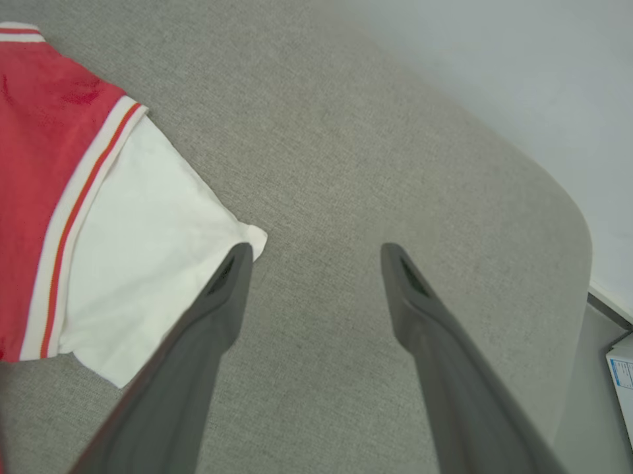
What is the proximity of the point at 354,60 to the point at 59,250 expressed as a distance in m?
0.277

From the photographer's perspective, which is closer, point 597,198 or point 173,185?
point 173,185

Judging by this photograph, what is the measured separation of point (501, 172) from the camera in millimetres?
327

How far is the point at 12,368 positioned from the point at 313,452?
194 mm

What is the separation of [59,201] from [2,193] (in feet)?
0.093

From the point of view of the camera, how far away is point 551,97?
40.6 cm

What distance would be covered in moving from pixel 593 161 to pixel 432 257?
14.52 inches

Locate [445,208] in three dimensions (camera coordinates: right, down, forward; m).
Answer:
(0.115, -0.026, 0.288)

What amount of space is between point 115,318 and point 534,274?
0.359m

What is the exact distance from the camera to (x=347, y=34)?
0.991 ft

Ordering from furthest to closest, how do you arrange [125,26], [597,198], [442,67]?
[597,198]
[442,67]
[125,26]

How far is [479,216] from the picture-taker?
0.989 ft

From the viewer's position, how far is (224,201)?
0.225 m

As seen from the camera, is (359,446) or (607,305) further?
(607,305)

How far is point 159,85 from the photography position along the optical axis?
22.5 centimetres

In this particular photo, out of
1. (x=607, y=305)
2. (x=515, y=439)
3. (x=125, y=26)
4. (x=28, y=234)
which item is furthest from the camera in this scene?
(x=607, y=305)

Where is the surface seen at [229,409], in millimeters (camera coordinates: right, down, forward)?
(-57, 113, 208)

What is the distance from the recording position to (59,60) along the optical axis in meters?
0.193

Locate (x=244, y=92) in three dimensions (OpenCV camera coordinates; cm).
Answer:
(-5.5, -11.2, 24.6)

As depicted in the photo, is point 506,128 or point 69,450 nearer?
point 69,450

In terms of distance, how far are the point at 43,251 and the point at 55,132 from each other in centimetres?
7.4

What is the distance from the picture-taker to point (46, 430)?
0.180m

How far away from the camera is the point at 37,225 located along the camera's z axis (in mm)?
179
